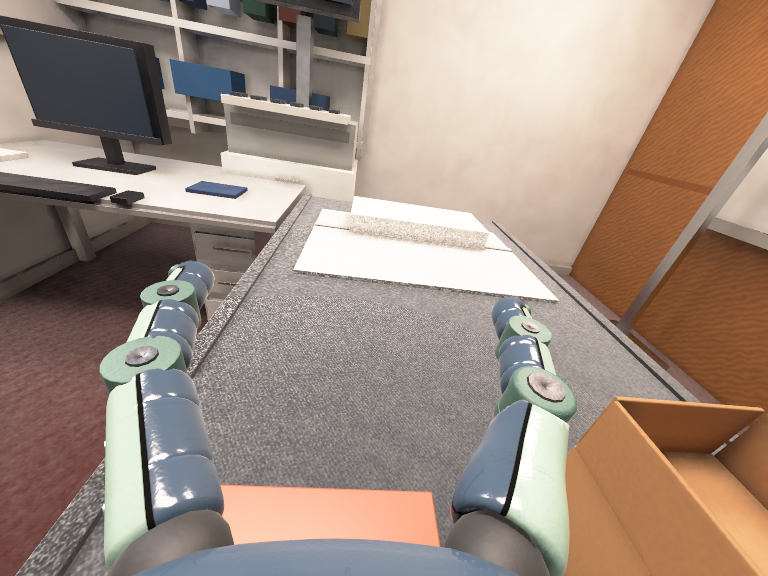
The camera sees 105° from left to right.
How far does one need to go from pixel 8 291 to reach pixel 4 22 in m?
1.29

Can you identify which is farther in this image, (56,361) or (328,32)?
(328,32)

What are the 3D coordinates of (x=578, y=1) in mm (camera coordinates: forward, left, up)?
(2061, -1356, 1998)

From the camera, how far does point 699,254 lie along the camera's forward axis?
6.589ft

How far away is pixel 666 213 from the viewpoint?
7.394ft

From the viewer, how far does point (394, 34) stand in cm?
211.4

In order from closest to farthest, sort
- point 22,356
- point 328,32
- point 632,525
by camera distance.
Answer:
point 632,525 < point 22,356 < point 328,32

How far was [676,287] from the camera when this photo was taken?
2127 mm

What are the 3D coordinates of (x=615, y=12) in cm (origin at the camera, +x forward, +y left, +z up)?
(209.9, -164.4, 195.7)

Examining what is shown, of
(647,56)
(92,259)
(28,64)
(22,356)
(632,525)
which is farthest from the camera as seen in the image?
(647,56)

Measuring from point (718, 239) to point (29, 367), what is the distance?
383.0 cm

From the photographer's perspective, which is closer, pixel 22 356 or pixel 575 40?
pixel 22 356

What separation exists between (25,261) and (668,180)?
4.36m

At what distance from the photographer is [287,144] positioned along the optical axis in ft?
5.64

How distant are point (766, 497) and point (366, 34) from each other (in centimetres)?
241.0

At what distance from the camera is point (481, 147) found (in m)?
2.52

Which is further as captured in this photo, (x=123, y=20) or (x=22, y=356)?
(x=123, y=20)

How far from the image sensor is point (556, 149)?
255.5 cm

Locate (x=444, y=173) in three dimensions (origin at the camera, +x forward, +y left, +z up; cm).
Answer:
(262.2, -53.7, 101.6)

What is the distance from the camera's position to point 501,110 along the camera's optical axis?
7.830 ft

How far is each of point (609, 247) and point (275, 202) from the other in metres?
2.91

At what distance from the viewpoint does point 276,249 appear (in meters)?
1.04

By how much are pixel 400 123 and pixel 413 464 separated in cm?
252.3
